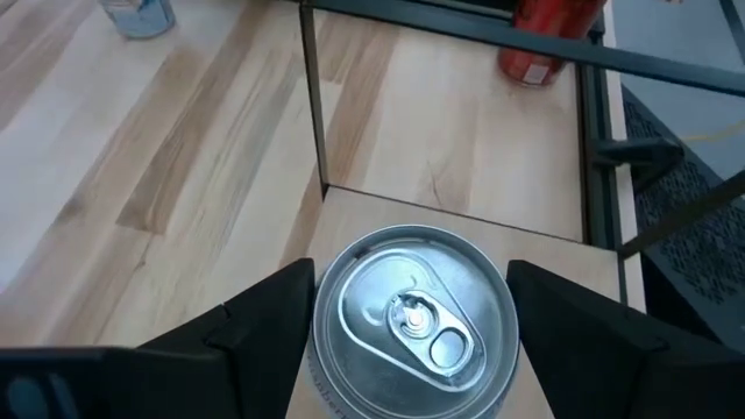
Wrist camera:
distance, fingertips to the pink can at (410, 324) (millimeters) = 14
